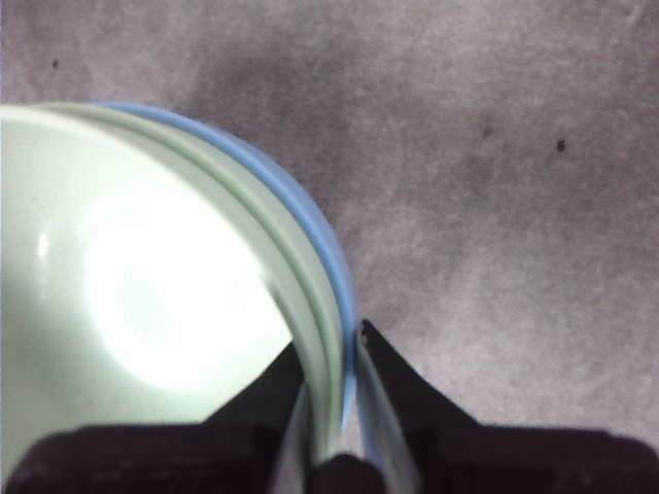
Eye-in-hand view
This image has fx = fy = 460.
The estimated depth of the spot at pixel x=627, y=247 from the camera is 0.153m.
The spot at pixel x=79, y=282 appears at a camera distance of 0.155m.
Between the spot at pixel x=515, y=124 and the spot at pixel x=303, y=276, the lens is nearest to the spot at pixel x=303, y=276.
From the lens, the spot at pixel x=145, y=403 is about 0.160m away.
The spot at pixel x=435, y=102 lies at roughly 0.165m from the camera.
